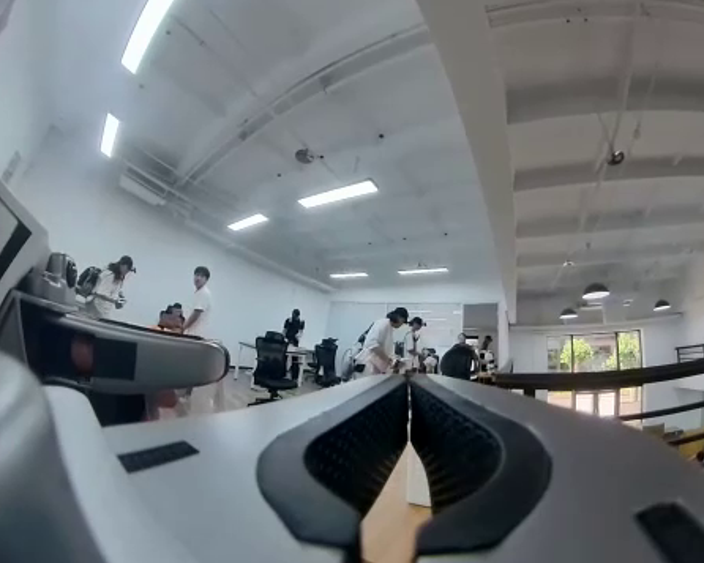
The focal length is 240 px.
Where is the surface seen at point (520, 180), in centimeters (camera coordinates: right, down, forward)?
(267.7, -164.0, 302.0)

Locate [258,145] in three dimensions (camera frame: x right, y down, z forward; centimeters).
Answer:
(-156.6, -208.4, 343.2)

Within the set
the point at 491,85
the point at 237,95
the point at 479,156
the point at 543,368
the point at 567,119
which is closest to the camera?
the point at 491,85

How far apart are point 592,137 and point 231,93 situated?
4751mm

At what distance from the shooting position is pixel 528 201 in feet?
11.088

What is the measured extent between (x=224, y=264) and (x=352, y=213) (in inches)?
136.26

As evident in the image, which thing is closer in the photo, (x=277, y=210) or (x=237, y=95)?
(x=237, y=95)

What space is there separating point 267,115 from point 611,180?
203.48 inches

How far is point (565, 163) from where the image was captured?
2391 millimetres

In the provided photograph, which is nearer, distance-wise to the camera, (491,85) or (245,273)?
(491,85)

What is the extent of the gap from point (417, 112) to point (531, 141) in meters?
1.633

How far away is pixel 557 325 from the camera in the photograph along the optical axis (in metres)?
5.009

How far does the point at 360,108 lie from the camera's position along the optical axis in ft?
8.168

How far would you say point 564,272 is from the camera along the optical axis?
4.810 metres

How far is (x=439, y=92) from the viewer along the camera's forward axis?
2.038 metres

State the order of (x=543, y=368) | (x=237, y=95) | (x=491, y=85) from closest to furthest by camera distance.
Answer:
(x=491, y=85) < (x=237, y=95) < (x=543, y=368)

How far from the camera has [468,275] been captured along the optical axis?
5779 millimetres

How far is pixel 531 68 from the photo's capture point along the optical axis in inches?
54.64

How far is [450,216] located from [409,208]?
2.880 ft

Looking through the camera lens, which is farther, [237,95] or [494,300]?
[494,300]

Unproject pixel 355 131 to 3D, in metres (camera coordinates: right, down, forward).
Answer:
(-0.018, -2.019, 2.892)

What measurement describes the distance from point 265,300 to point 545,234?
22.873ft

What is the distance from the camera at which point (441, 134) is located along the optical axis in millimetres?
2617
